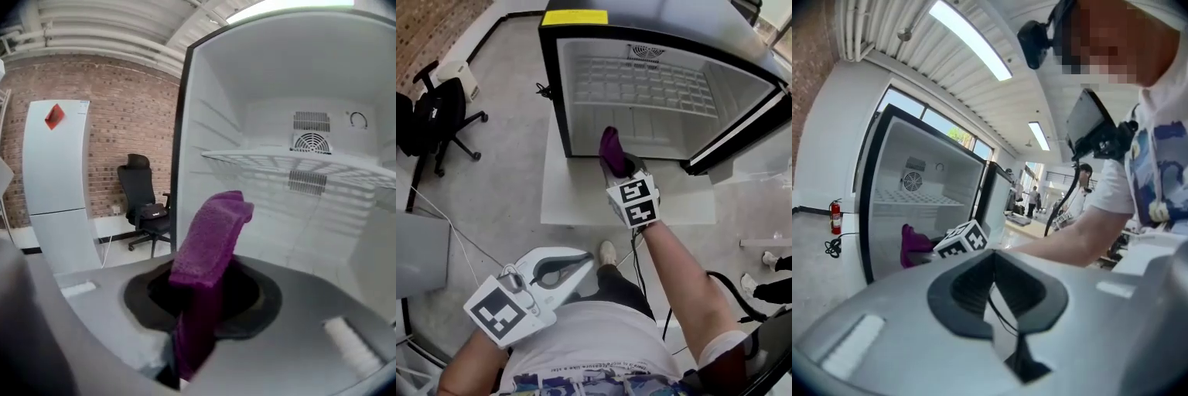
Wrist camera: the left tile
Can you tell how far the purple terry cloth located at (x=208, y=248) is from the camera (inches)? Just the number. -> 3.2
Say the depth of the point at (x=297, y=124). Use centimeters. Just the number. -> 19.4
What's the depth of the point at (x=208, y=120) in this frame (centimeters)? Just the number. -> 17.4
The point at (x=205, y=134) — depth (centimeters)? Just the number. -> 17.7
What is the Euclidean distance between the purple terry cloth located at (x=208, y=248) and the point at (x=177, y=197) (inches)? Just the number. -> 4.1
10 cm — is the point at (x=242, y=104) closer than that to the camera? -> no
